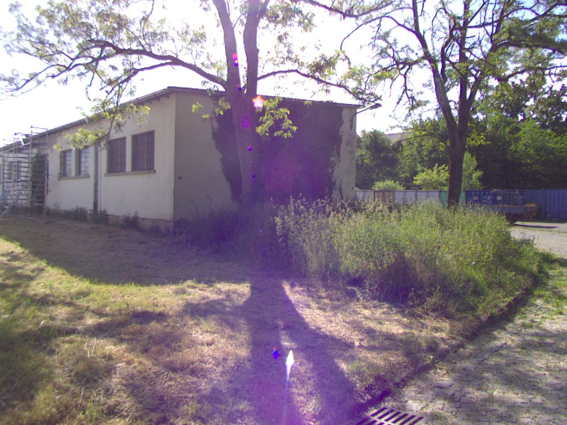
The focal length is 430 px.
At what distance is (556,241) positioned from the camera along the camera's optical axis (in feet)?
57.3

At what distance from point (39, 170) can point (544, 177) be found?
6347 cm

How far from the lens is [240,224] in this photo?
1038 centimetres

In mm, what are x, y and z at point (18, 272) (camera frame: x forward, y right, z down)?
(6719, -4338, 953)

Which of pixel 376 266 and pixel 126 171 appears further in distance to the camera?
pixel 126 171

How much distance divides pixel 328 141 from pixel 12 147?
17.4 metres

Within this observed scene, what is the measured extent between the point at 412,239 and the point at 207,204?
8325mm

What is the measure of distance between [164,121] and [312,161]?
683 cm

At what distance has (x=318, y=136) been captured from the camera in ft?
59.3

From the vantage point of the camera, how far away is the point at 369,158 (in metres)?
69.3

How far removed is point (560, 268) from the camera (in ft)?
35.2

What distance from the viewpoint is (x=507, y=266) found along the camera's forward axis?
8912 millimetres

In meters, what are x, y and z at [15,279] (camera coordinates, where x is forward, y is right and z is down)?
(6.31, -4.12, 1.00)

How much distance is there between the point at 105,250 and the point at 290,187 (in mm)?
8526

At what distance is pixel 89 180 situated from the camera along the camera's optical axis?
1824 centimetres

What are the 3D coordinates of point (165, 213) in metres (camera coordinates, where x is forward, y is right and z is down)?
(13.62, -3.82, 0.04)

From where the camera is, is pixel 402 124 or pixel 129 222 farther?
pixel 402 124

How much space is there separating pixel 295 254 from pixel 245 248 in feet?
5.17

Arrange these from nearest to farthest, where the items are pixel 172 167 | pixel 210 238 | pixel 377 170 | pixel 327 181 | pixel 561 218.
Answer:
pixel 210 238
pixel 172 167
pixel 327 181
pixel 561 218
pixel 377 170

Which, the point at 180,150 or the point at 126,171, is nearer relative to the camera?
the point at 180,150

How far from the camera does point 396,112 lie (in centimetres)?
1988

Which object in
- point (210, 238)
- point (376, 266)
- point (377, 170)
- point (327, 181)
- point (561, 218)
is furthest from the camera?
point (377, 170)

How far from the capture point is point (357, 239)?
334 inches
